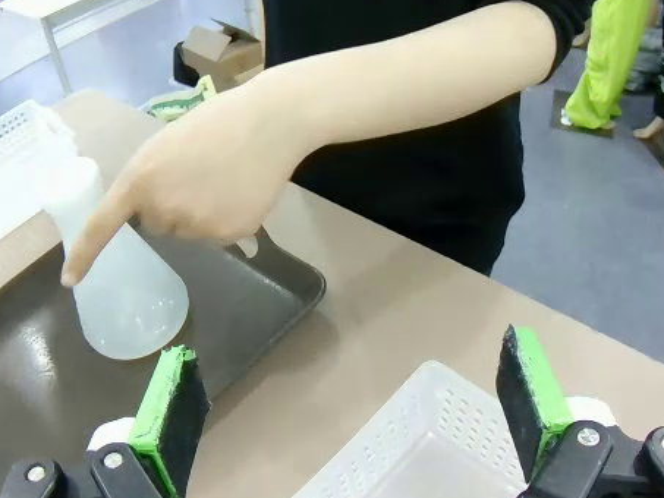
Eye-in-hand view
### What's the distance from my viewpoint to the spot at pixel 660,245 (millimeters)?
1582 mm

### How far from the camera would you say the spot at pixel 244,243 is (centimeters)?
53.6 cm

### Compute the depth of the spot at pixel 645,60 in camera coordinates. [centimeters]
216.5 cm

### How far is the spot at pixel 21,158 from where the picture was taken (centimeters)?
74.0 cm

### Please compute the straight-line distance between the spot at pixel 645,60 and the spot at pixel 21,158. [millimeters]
2595 mm

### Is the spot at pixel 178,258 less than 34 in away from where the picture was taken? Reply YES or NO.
YES

